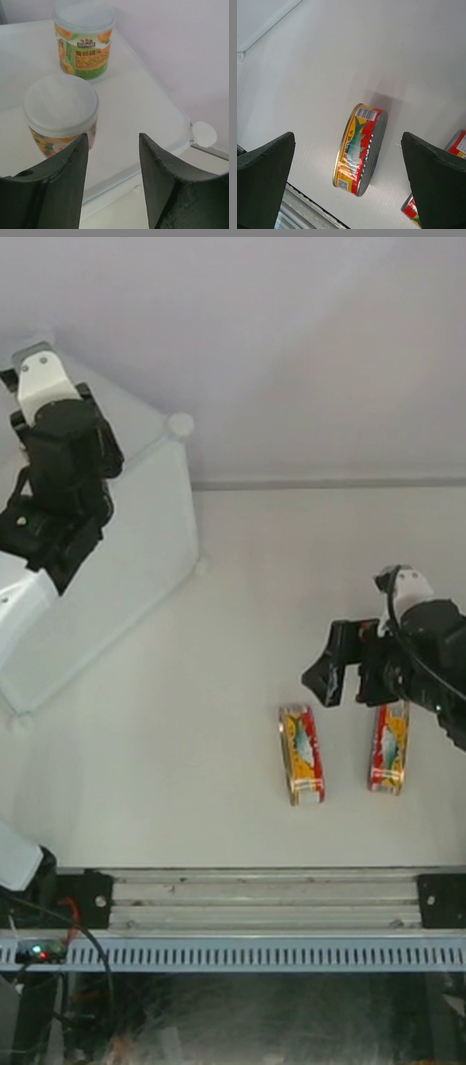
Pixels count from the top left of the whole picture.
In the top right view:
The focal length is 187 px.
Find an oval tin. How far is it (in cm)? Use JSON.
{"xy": [360, 143], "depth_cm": 27.0}
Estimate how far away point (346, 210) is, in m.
0.343
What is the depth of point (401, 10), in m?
0.330
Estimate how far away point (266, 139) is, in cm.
44.0
